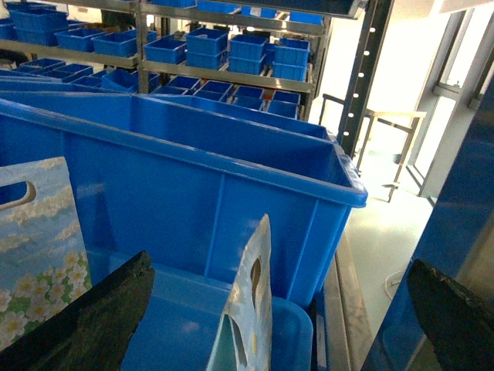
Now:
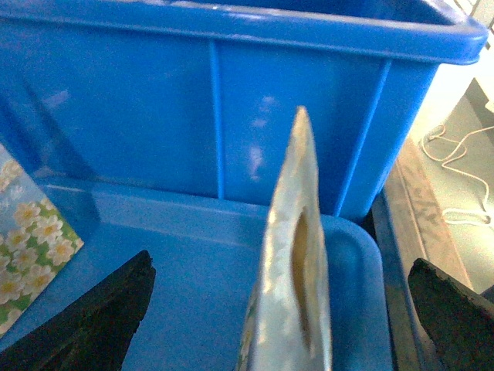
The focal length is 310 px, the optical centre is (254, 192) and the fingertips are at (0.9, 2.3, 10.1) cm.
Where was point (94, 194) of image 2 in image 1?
[111, 259]
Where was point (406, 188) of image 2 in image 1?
[340, 292]
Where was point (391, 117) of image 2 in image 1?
[321, 233]
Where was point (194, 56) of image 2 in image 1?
[210, 180]
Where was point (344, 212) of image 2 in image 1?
[292, 298]
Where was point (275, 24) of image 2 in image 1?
[259, 172]
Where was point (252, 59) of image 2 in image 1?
[244, 188]
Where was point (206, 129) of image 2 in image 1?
[206, 227]
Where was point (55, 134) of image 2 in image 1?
[101, 212]
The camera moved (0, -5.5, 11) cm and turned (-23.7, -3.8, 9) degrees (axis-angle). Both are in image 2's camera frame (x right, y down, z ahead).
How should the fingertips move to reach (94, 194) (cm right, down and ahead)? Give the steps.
In image 1: (111, 259)
Lens distortion: small
Corrected for the turn = (111, 259) rotated by (23.7, 3.8, -9) degrees = (139, 149)
Disparity in x = 139 − 94 = 45 px
Pixels from centre = 139 − 254 = -115 px
Depth = (focal length × move right − pixels from centre × move ahead) ÷ disparity = (310 × 0 − (-115) × 11) ÷ 45 = (0 − (-1265)) ÷ 45 = 1265 ÷ 45 = 28.1 cm
Right of the camera = (x − centre x) × depth ÷ focal length = (94 − 254) × 28.1 ÷ 310 = -14.5 cm
Down from the camera = (y − centre y) × depth ÷ focal length = (194 − 192) × 28.1 ÷ 310 = 0.2 cm
Offset = (right, down, depth) − fingertips = (-14.5, 0.2, 28.1) − (0.9, 2.3, 10.1) = (-15.4, -2.1, 18.0) cm
Between the fingers? no
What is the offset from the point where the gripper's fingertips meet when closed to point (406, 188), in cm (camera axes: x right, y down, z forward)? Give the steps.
In image 1: (340, 292)
Lens distortion: small
Corrected for the turn = (340, 292) rotated by (23.7, 3.8, -9) degrees = (364, 146)
Disparity in x = 364 − 406 = -42 px
Pixels from centre = 364 − 254 = 110 px
Depth = (focal length × move right − pixels from centre × move ahead) ÷ disparity = (310 × 0 − 110 × 11) ÷ (-42) = (0 − 1210) ÷ (-42) = -1210 ÷ (-42) = 28.8 cm
Right of the camera = (x − centre x) × depth ÷ focal length = (406 − 254) × 28.8 ÷ 310 = 14.1 cm
Down from the camera = (y − centre y) × depth ÷ focal length = (188 − 192) × 28.8 ÷ 310 = -0.4 cm
Offset = (right, down, depth) − fingertips = (14.1, -0.4, 28.8) − (0.9, 2.3, 10.1) = (13.2, -2.7, 18.7) cm
Between the fingers? no
